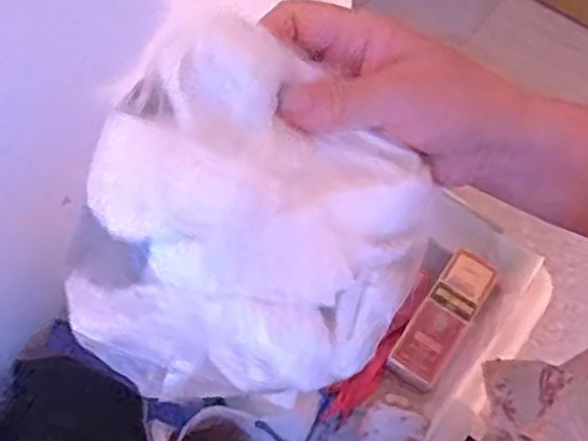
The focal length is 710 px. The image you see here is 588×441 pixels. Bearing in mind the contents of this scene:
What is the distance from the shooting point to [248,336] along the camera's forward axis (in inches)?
10.85

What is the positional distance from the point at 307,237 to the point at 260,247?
20 mm

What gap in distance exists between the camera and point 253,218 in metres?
0.27

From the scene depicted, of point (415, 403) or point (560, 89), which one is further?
point (560, 89)

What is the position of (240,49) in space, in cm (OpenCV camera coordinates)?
(-2.1, -6.7, 27.8)

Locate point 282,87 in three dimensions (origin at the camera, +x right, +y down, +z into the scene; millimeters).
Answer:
(-4, -55, 291)

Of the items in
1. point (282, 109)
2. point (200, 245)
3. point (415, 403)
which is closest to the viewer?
point (200, 245)

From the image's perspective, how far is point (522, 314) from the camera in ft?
3.22

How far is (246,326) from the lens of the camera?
0.27m

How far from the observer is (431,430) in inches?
33.00

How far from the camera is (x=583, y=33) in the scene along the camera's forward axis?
5.298ft

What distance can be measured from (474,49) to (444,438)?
43.76 inches

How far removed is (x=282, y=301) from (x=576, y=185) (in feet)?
0.50

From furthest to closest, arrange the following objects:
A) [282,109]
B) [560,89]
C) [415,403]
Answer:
[560,89], [415,403], [282,109]

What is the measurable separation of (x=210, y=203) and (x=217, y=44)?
0.203ft

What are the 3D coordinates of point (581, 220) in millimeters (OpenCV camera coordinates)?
(142, 0, 337)

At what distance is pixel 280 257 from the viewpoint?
10.79 inches

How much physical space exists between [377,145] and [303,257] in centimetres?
6.1

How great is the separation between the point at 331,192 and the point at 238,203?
39mm

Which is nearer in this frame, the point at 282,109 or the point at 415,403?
the point at 282,109

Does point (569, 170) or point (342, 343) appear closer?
point (342, 343)

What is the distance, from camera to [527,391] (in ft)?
0.92

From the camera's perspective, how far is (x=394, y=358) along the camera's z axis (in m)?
0.92
